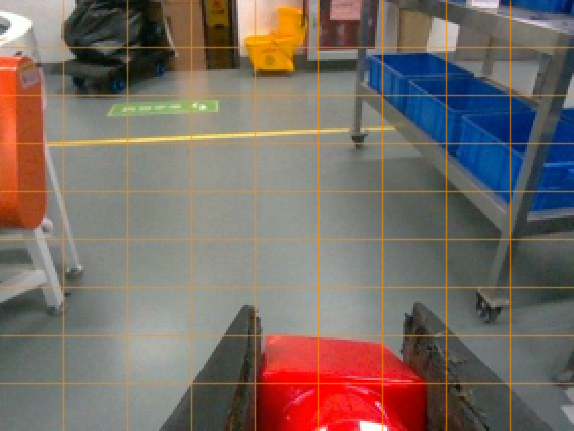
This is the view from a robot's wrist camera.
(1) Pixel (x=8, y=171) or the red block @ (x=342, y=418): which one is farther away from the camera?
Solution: pixel (x=8, y=171)
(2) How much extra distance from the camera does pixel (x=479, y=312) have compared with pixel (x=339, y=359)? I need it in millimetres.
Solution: 1463
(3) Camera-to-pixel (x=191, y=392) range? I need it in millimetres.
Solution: 72
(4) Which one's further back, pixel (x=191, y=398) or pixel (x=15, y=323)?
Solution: pixel (x=15, y=323)
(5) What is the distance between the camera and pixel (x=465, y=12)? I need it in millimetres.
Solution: 1547
